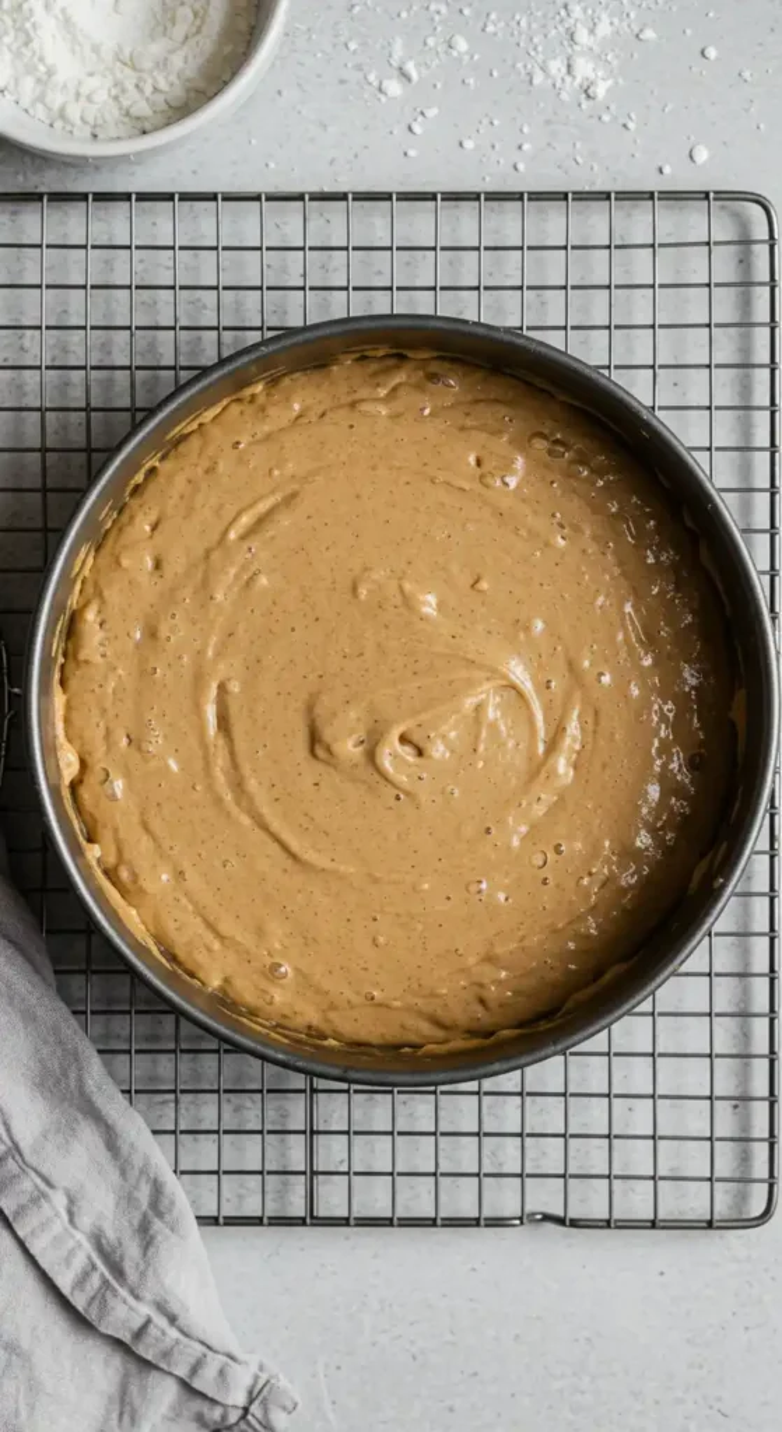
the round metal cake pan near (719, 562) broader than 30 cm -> No
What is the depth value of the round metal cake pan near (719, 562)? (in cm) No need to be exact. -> 66
